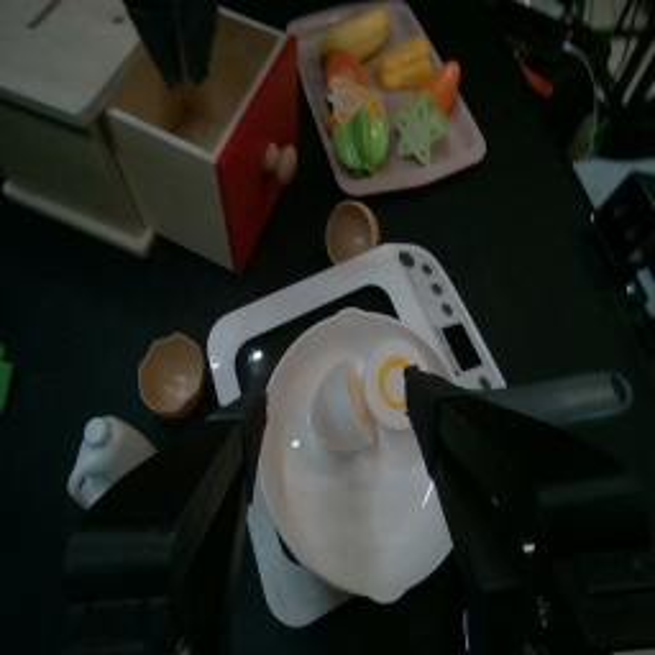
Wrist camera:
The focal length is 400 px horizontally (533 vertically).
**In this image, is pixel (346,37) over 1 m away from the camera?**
Nope.

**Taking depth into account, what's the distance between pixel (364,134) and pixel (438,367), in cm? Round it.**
A string stretched from pixel (364,134) to pixel (438,367) would measure 19 cm.

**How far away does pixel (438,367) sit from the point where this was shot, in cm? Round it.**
Relative to the camera, pixel (438,367) sits at a depth of 24 cm.

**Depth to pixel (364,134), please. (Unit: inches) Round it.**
From where the picture was taken, pixel (364,134) is about 14 in away.

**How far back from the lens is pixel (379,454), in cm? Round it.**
Along the camera's viewing axis, pixel (379,454) is 23 cm out.

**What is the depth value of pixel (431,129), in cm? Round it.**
Pixel (431,129) appears at a camera distance of 37 cm.

